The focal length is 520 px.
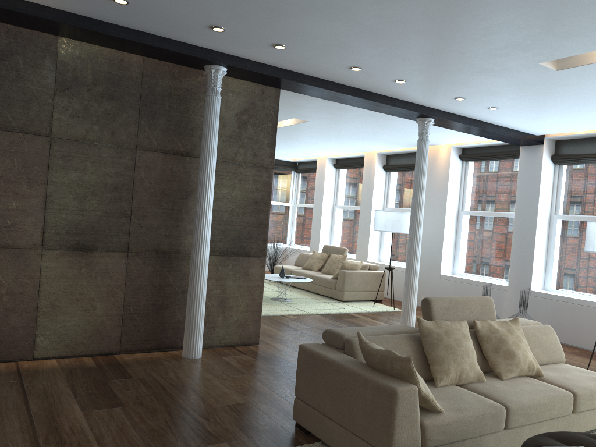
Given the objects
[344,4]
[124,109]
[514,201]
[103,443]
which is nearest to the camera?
[103,443]

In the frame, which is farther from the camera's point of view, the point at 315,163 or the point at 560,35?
the point at 315,163

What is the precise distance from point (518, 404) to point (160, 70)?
4.25 m

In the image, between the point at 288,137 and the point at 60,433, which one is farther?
the point at 288,137

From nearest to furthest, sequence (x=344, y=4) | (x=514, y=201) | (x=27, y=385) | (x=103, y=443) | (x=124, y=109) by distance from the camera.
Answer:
(x=103, y=443), (x=344, y=4), (x=27, y=385), (x=124, y=109), (x=514, y=201)

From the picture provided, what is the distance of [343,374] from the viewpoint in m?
3.19

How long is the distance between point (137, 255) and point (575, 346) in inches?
238

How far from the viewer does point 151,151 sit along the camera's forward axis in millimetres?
5080

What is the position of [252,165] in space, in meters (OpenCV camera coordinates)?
(-0.50, -0.64, 5.68)

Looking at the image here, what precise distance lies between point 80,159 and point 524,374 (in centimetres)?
421

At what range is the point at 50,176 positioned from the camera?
15.1 ft

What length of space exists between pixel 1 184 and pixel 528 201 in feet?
23.1

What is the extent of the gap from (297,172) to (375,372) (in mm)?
11287

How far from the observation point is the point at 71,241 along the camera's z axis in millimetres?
4735

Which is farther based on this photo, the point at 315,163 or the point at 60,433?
the point at 315,163

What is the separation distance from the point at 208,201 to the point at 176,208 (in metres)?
0.39

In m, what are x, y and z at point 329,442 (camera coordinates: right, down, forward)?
(0.20, 1.38, 3.26)

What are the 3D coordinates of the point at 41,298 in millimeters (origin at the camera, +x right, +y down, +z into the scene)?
(-2299, 671, 4628)

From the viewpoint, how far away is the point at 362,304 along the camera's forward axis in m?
9.34

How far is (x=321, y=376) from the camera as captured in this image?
3378mm

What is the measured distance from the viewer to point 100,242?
4873 millimetres

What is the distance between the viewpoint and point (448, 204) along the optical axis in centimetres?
935

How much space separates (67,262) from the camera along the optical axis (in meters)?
4.73
